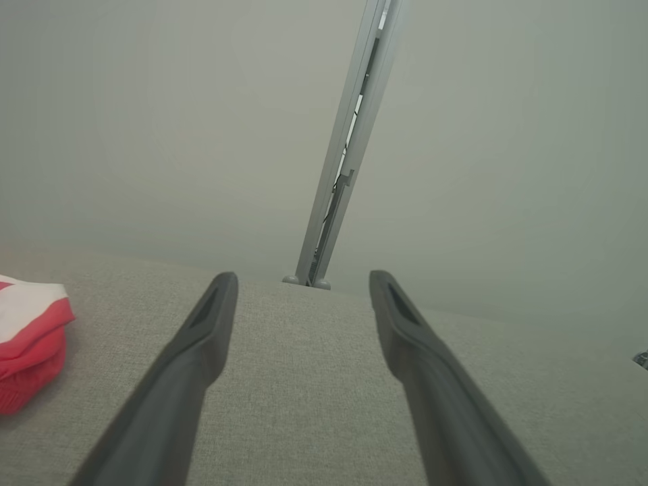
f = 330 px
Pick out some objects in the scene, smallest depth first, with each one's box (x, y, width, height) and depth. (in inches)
metal frame post: [283, 0, 102, 285], 23.8 in
metal frame post: [284, 0, 126, 290], 29.6 in

